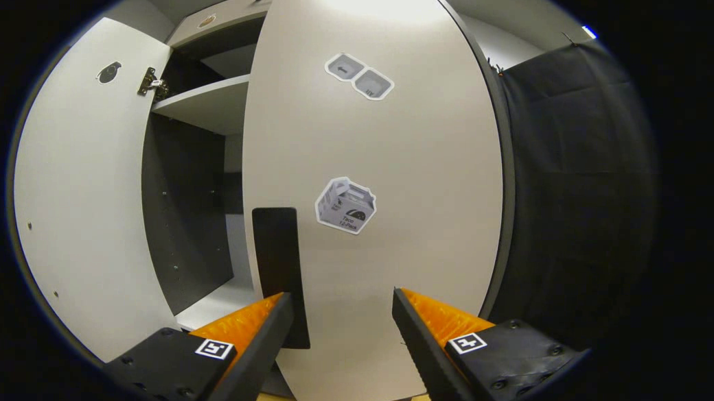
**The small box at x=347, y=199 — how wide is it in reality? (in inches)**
approx. 1.7 inches

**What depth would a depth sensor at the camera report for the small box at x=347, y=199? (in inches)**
approx. 6.7 inches

